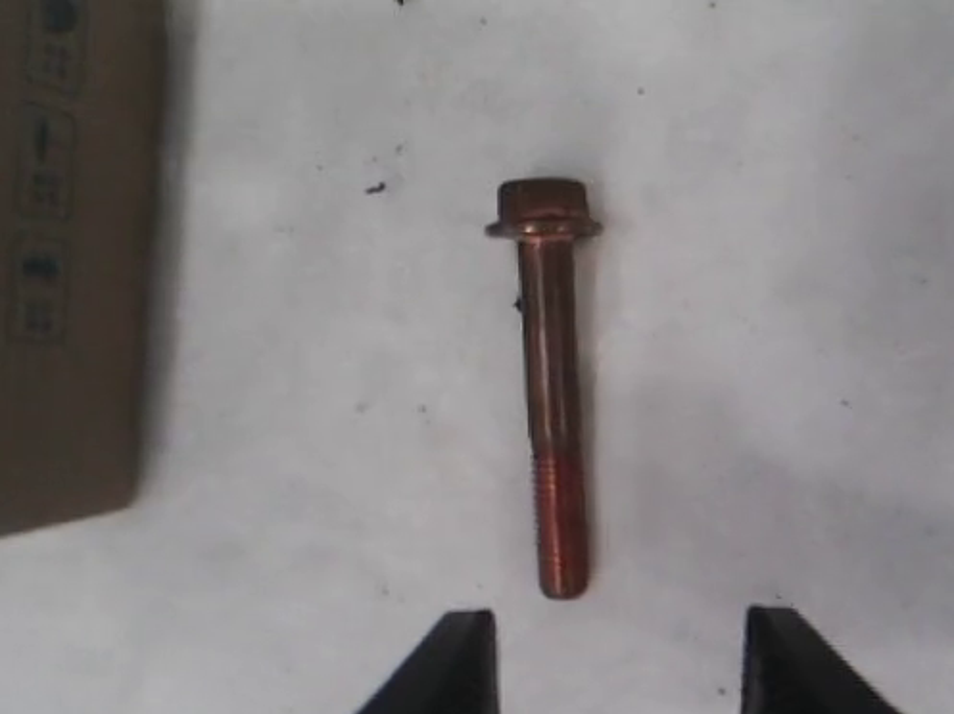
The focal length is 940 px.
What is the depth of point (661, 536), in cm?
18.3
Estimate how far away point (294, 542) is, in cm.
20.3
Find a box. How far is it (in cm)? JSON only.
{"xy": [70, 288], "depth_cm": 17.7}
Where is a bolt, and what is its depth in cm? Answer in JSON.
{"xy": [551, 384], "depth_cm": 17.9}
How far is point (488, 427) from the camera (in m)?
0.190
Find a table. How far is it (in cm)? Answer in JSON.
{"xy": [953, 288], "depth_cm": 16.7}
